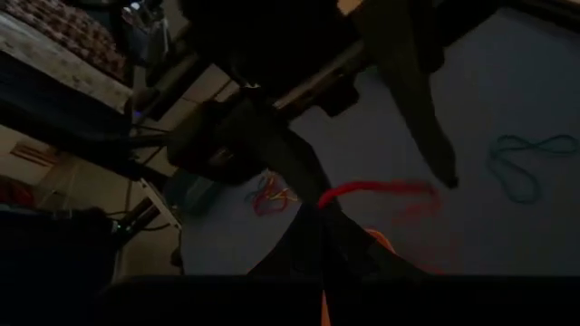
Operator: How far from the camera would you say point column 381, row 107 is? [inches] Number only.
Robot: 19.0
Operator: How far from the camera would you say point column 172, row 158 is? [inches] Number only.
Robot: 6.5
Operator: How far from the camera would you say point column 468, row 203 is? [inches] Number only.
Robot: 13.6
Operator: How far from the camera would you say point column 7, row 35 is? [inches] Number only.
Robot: 112.4
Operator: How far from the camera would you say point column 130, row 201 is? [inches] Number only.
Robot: 114.9
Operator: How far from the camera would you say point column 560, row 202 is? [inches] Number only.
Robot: 11.6
